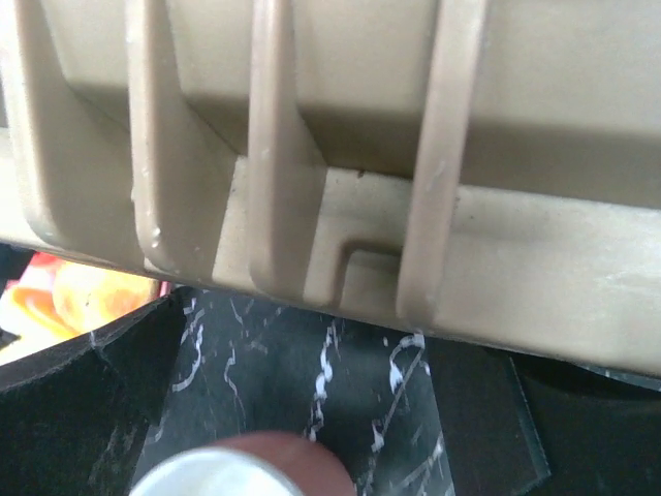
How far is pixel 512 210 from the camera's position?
0.061 m

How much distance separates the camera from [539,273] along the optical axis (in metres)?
0.061

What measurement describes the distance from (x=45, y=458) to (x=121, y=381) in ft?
0.087

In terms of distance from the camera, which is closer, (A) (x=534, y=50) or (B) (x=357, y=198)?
(A) (x=534, y=50)

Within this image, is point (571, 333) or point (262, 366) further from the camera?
point (262, 366)

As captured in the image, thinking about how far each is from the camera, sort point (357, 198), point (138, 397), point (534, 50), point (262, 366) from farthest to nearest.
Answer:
point (262, 366), point (138, 397), point (357, 198), point (534, 50)

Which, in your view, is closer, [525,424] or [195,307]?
[525,424]

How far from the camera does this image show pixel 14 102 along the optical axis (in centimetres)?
5.7

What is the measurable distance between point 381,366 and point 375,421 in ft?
0.094

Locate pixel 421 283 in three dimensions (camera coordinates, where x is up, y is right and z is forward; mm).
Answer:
(-4, 11, 55)

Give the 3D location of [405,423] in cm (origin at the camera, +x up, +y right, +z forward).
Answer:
(-9.2, 3.9, 23.3)

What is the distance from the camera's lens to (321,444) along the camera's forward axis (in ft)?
0.780

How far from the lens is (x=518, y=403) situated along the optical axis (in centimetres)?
7.5

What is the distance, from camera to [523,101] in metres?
0.049

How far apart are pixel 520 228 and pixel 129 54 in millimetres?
55

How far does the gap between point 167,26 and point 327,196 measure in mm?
31

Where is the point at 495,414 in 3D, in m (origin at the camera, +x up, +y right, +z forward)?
(-0.031, 0.031, 0.083)

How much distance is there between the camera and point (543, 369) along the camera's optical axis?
0.251 ft

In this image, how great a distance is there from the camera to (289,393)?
0.817 ft

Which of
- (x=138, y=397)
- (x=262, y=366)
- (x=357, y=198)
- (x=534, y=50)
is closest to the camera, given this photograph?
(x=534, y=50)

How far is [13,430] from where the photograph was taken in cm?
6.5

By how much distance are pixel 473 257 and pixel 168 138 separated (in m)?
0.044
